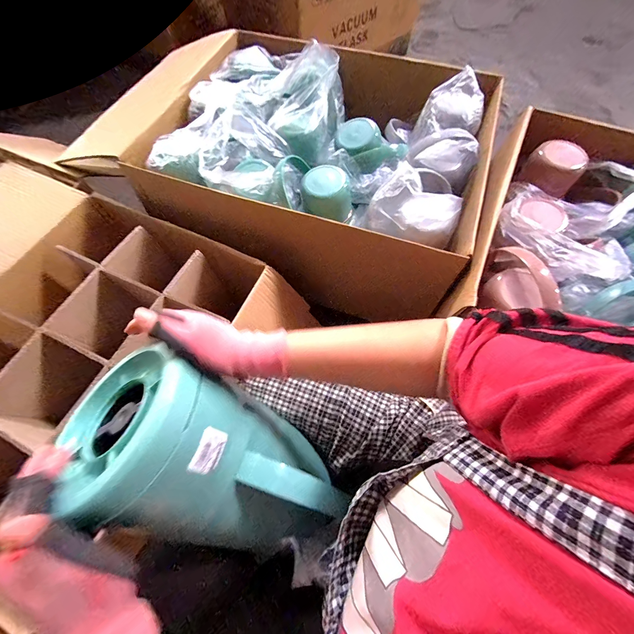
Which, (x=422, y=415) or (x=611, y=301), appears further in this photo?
(x=611, y=301)

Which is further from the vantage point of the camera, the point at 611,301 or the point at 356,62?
the point at 356,62

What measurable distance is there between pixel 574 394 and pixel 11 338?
0.851 meters

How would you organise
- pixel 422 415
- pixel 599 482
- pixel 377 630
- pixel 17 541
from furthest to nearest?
1. pixel 422 415
2. pixel 377 630
3. pixel 17 541
4. pixel 599 482

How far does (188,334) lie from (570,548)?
0.893 feet

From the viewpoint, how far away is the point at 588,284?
51.2 cm

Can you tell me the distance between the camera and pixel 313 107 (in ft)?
2.043

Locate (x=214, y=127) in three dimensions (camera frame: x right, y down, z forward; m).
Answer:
(-0.203, -0.376, 0.576)

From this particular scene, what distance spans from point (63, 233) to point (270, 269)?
0.424m

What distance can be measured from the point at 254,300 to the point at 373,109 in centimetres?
70.4

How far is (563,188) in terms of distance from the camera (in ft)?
1.952

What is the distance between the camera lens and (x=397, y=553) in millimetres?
210

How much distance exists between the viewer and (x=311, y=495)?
0.278 meters

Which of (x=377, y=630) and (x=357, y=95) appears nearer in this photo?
(x=377, y=630)

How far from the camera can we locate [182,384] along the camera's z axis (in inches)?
9.52

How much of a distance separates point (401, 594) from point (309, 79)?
0.866 metres

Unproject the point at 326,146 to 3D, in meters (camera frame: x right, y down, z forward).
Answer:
(0.023, -0.402, 0.683)

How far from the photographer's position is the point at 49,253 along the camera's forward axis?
22.43 inches

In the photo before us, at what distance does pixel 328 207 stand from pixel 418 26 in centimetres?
180.4

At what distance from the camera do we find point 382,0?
1.139m

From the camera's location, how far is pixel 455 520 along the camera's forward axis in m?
0.186

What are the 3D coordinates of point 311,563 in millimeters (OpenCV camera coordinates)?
(-5, 258, 303)

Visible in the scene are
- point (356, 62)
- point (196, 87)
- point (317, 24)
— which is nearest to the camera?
point (196, 87)
